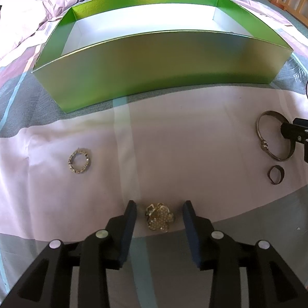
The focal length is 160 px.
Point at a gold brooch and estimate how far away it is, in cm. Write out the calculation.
Pixel: (160, 217)
Edges: (146, 217), (174, 217)
Size in the image = 174 - 146 = 28 px
Actual size ≈ 2.2 cm
Distance from the camera = focal length · actual size / size in the image = 160 · 2.2 / 28 = 12.6 cm
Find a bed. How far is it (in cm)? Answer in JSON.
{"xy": [184, 134], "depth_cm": 14.2}
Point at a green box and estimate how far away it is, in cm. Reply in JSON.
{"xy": [159, 64], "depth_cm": 12.2}
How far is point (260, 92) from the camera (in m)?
0.156
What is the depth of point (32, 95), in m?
0.163
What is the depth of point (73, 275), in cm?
10.5
